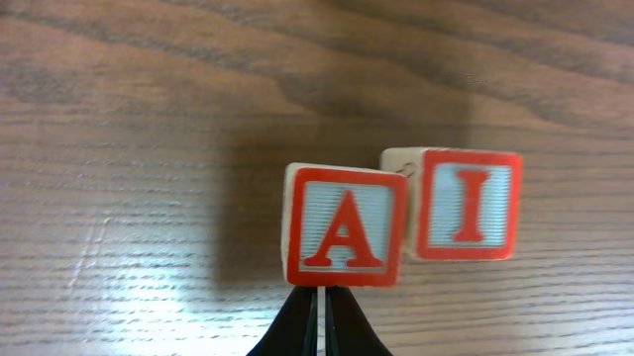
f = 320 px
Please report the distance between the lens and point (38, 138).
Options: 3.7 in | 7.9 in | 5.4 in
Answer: 3.7 in
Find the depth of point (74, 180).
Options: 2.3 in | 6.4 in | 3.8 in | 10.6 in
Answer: 3.8 in
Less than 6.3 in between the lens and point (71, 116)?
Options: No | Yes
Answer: Yes
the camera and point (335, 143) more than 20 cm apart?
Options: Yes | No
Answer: No
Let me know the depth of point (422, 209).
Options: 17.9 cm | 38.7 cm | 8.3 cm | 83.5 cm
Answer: 8.3 cm
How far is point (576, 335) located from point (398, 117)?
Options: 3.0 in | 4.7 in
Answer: 4.7 in
